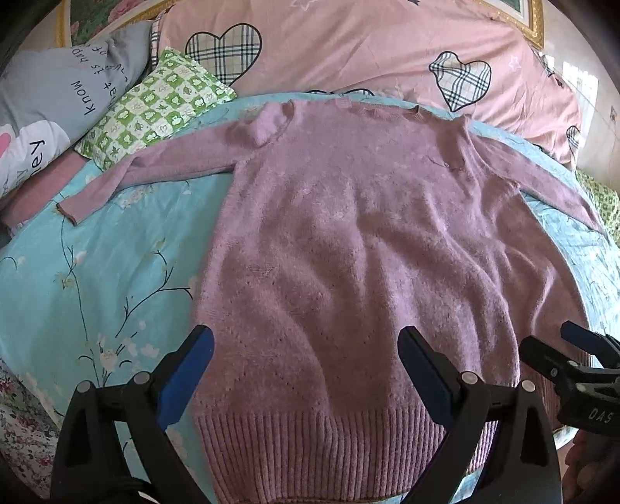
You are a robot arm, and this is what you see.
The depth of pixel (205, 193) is 12.3 inches.
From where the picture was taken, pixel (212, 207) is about 11.4 inches away.
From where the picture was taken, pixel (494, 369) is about 5.6 inches away.
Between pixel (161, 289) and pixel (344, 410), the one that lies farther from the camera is pixel (161, 289).
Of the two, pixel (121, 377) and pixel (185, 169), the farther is pixel (185, 169).
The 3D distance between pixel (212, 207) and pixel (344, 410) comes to 10.7 inches.
